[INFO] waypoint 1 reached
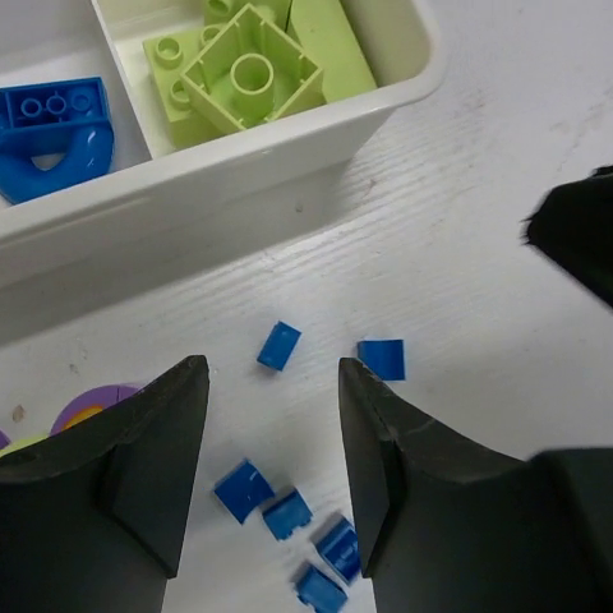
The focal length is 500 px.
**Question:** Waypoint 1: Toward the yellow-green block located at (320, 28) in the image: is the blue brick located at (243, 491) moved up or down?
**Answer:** up

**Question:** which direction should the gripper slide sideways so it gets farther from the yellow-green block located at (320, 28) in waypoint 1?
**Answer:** left

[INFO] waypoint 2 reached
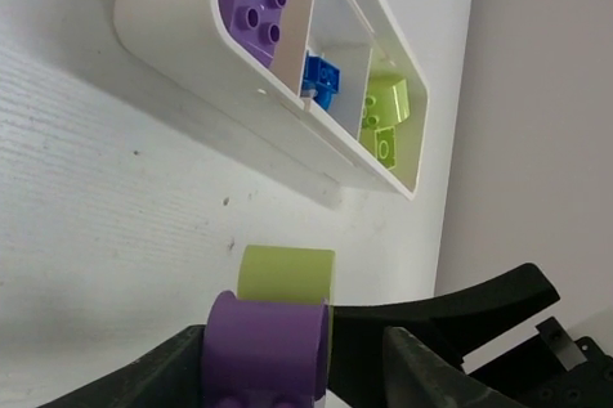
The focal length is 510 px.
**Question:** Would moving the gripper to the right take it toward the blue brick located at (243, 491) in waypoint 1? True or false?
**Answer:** false

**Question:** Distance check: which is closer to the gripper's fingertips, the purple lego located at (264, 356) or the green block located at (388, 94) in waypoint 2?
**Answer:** purple lego

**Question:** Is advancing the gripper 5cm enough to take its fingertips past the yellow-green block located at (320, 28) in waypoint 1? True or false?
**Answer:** false

